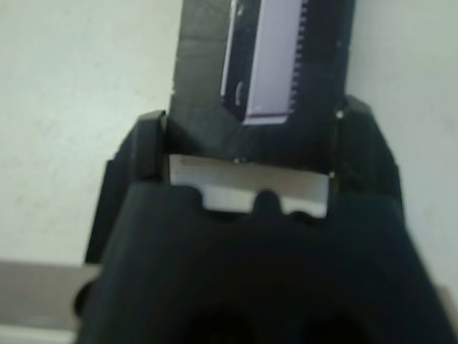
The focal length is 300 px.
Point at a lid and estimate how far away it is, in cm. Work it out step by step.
Position in the image: (271, 12)
Edges: (183, 10), (350, 32)
Size in the image = sqrt((350 - 183)^2 + (32 - 10)^2) = 168 px
Actual size ≈ 5.7 cm
Depth = focal length * actual size / size in the image = 300 * 5.7 / 168 = 10.2 cm
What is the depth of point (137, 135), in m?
0.089
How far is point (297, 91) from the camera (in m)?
0.097
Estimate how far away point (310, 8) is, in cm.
9.8
